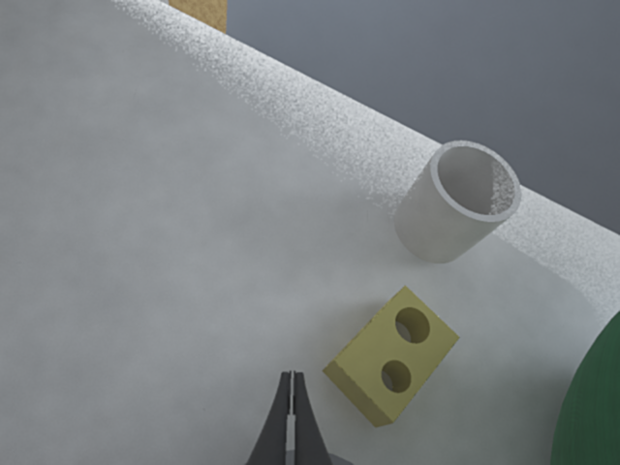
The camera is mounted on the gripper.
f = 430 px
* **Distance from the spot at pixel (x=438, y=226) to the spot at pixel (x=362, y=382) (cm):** 11.0 cm
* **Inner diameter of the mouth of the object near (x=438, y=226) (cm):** 5.3 cm
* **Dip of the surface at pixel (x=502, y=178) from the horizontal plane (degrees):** 90 degrees
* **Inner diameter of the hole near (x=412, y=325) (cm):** 2.2 cm
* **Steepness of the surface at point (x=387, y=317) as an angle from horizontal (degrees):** 0 degrees
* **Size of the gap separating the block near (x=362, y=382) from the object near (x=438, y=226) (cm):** 4.2 cm
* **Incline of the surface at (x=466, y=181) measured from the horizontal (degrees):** 89 degrees
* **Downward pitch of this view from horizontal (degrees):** 59 degrees
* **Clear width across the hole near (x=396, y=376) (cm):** 1.8 cm
